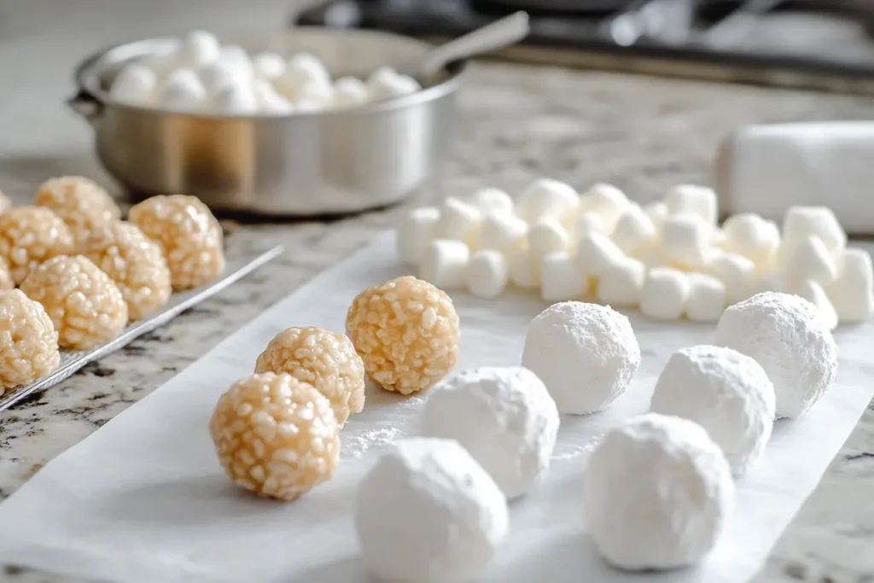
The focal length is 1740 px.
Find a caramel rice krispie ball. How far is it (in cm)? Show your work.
Pixel: (276, 435)
Edges: (221, 396), (330, 476)
Apparent size = sqrt((330 - 221)^2 + (476 - 396)^2) = 135 px
Actual size ≈ 4.4 cm
Depth = focal length * actual size / apparent size = 1740 * 4.4 / 135 = 56.7 cm
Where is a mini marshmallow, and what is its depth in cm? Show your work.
Pixel: (546, 201)
Edges: (515, 207), (577, 195)
Apparent size = sqrt((577 - 515)^2 + (207 - 195)^2) = 63 px
Actual size ≈ 2.6 cm
Depth = focal length * actual size / apparent size = 1740 * 2.6 / 63 = 71.8 cm
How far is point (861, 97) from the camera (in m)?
0.93
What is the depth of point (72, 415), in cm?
61.2
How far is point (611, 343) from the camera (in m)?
0.60
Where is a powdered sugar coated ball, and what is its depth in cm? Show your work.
Pixel: (656, 494)
Edges: (630, 569), (683, 419)
Apparent size = sqrt((683 - 630)^2 + (569 - 419)^2) = 159 px
Actual size ≈ 4.9 cm
Depth = focal length * actual size / apparent size = 1740 * 4.9 / 159 = 53.6 cm
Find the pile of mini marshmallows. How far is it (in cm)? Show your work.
Pixel: (246, 80)
Edges: (114, 78), (419, 88)
Apparent size = sqrt((419 - 114)^2 + (88 - 78)^2) = 305 px
Actual size ≈ 13.8 cm
Depth = focal length * actual size / apparent size = 1740 * 13.8 / 305 = 78.7 cm
